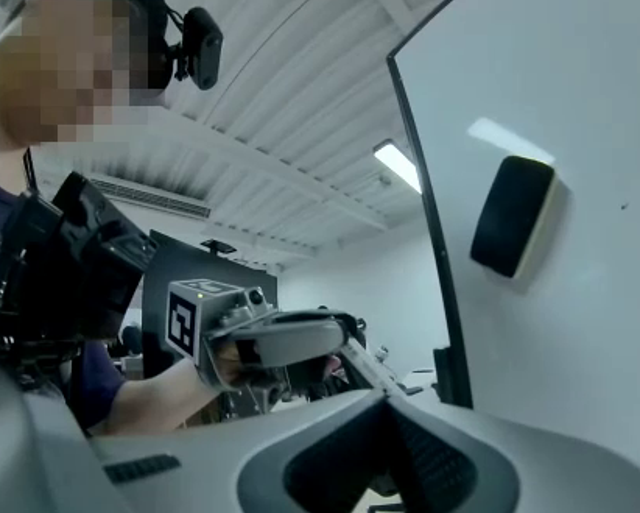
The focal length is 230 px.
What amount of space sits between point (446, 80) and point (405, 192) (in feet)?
9.99

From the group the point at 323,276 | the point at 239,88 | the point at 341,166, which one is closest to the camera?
the point at 239,88

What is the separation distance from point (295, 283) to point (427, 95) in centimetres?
509.3

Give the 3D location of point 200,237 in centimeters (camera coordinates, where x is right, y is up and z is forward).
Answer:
(-183.8, 28.9, 360.5)

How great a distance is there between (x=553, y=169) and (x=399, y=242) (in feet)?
11.82

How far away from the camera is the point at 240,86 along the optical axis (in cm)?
162.8

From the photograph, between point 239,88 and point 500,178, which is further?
point 239,88

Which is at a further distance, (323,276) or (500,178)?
(323,276)

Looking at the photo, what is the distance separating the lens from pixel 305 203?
10.890 feet

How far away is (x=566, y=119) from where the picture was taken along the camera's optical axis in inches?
5.14

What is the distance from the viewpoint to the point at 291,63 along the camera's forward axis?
1.46 metres

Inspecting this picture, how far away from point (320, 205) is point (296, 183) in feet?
2.66

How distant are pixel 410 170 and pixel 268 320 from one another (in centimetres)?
212.8

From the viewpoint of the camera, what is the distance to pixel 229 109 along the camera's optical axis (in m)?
1.83

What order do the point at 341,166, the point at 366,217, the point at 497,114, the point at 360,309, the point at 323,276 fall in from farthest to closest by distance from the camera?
the point at 323,276
the point at 360,309
the point at 366,217
the point at 341,166
the point at 497,114

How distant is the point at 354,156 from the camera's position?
2.44m

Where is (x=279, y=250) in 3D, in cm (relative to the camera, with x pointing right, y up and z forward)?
(-74.8, 11.6, 445.7)

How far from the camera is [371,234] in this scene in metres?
4.01

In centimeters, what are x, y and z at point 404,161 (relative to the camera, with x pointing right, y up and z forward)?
(69.0, 83.5, 186.6)

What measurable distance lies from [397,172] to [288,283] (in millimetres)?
3959

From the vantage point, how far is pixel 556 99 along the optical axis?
0.449ft

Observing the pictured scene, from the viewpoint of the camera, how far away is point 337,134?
2145 millimetres

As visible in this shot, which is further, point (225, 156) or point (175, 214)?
point (175, 214)
